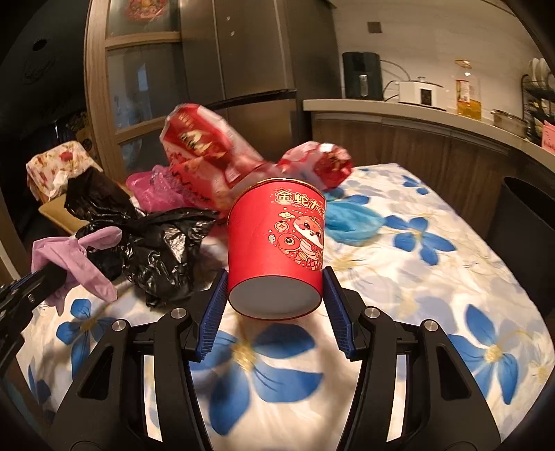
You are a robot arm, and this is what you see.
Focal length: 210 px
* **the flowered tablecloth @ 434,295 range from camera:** 14 cm.
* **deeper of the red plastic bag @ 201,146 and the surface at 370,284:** The red plastic bag @ 201,146.
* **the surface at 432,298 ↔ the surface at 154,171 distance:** 31 cm.
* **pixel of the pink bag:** 153,191
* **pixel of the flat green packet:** Not in the image.
